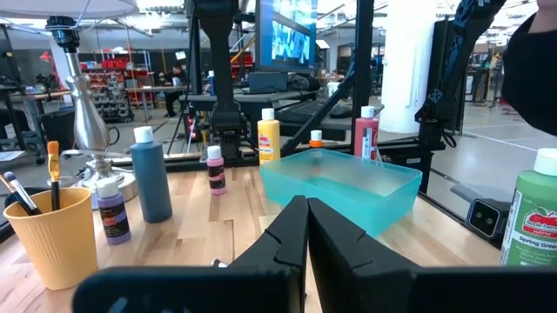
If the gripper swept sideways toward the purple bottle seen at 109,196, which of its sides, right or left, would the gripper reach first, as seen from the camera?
right
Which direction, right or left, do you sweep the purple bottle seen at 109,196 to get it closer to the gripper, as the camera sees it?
right
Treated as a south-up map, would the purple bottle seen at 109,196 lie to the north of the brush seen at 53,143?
yes
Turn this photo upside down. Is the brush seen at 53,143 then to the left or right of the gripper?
right
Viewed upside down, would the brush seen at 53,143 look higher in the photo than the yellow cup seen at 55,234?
no
